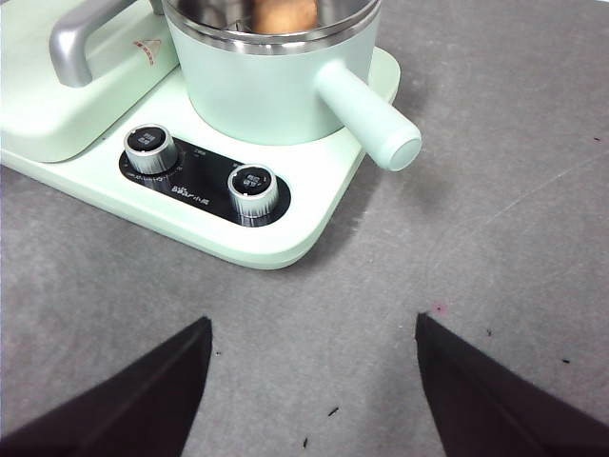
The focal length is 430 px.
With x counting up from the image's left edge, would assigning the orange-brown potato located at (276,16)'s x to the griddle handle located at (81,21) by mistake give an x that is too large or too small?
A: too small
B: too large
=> B
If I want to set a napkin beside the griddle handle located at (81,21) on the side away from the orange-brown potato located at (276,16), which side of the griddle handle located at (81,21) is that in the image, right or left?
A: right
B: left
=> B
